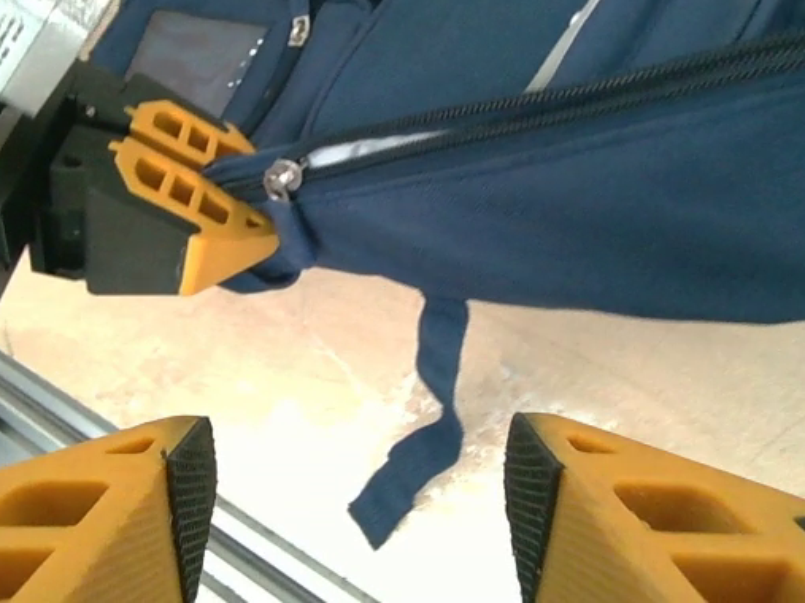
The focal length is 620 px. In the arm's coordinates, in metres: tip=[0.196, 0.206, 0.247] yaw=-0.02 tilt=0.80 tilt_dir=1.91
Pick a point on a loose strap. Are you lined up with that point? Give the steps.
Loose strap: pixel (427, 434)
Spot straight below the gripper: (533, 417)
Offset right in the picture ≈ -0.053 m
Offset up in the picture ≈ -0.008 m
Picture right, in the arm's axes = (cos(yaw), sin(yaw)) = (cos(-0.02), sin(-0.02)) = (1.000, -0.020)
Picture up, in the arm's axes = (-sin(yaw), cos(yaw)) = (0.020, 1.000)
Move = offset right × picture right + offset up × picture up = -0.053 × (1.000, -0.020) + (-0.008) × (0.020, 1.000) = (-0.053, -0.007) m
Goal = tip + move = (0.196, 0.206) + (-0.053, -0.007) = (0.143, 0.199) m
Length of the move = √((-0.053)² + (-0.007)²) = 0.053 m
Lined up (within 0.02 m)? 0.053 ≥ 0.02, so no
